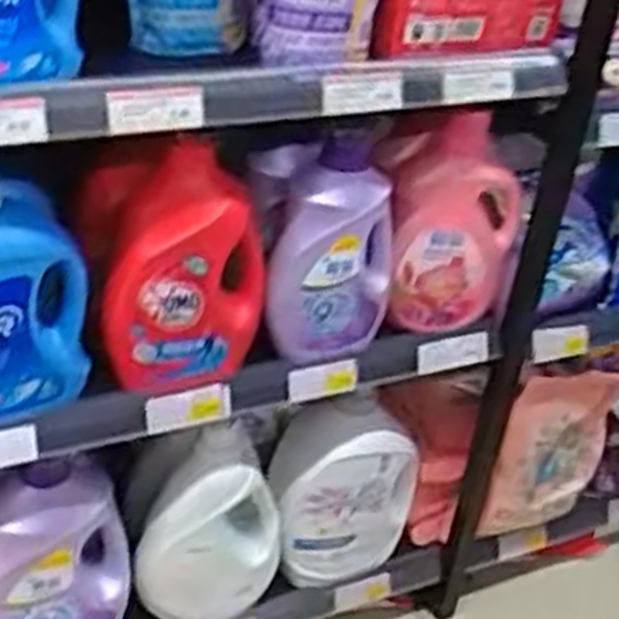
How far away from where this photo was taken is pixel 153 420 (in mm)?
1183

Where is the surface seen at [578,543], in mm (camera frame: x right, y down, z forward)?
(458, 398, 1831)

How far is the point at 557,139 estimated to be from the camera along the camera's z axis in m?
1.378

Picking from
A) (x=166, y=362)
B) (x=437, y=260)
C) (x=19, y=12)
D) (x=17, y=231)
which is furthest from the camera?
(x=437, y=260)

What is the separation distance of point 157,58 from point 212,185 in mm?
147

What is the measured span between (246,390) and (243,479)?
0.545 feet

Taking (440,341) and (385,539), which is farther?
(385,539)

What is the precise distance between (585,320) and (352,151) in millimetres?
489

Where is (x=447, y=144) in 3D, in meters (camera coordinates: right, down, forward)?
(0.172, -0.206, 1.318)

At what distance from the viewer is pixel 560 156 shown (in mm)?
1419

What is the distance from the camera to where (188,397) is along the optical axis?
3.962ft

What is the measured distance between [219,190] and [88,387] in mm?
272

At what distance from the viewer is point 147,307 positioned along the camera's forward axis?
1166 millimetres

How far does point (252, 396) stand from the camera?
4.063ft

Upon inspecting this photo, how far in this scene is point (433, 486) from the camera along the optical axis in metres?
1.614

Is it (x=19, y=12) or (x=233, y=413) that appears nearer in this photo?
(x=19, y=12)

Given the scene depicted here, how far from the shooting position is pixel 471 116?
126.9 cm

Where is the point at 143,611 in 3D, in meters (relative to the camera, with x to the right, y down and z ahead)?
(-0.216, 0.391, 1.374)

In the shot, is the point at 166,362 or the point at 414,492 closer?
the point at 166,362

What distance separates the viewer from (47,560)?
1266 millimetres

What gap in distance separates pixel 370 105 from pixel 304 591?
75.1 cm

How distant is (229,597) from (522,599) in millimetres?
568

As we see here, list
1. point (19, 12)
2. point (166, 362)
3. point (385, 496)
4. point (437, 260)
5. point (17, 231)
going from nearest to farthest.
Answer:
1. point (19, 12)
2. point (17, 231)
3. point (166, 362)
4. point (437, 260)
5. point (385, 496)
